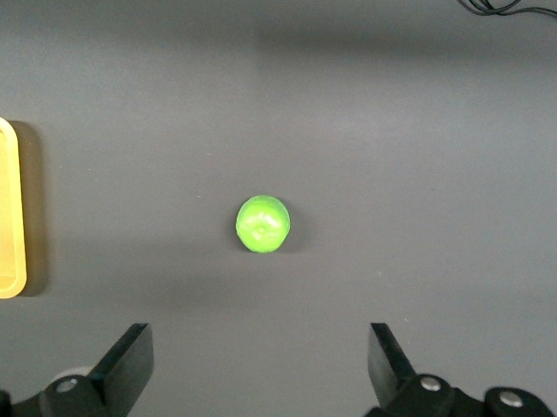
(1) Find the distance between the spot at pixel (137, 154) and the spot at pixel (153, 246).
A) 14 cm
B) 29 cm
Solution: A
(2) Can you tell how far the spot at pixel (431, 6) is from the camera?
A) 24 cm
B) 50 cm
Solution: B
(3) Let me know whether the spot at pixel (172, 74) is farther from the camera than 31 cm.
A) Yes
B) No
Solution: A
